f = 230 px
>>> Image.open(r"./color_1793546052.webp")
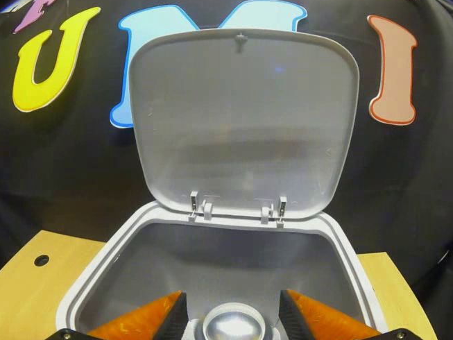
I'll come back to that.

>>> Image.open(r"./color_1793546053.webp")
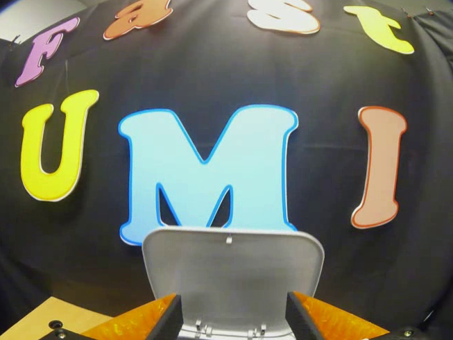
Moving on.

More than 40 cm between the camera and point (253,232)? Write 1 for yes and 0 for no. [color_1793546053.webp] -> 0
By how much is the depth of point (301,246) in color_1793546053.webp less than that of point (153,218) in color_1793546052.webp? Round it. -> 3 cm.
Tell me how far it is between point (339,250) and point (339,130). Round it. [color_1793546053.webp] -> Approx. 28 cm.
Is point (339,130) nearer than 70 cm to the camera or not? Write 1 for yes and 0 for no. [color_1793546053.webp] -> 1
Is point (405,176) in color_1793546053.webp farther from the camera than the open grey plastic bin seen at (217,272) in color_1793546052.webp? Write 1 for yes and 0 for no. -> 1
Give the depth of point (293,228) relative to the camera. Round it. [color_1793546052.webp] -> Approx. 20 cm.
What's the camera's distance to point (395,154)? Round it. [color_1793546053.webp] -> Approx. 39 cm.
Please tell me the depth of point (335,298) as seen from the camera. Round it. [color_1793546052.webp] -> Approx. 14 cm.
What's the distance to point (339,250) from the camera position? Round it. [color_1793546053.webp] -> Approx. 40 cm.
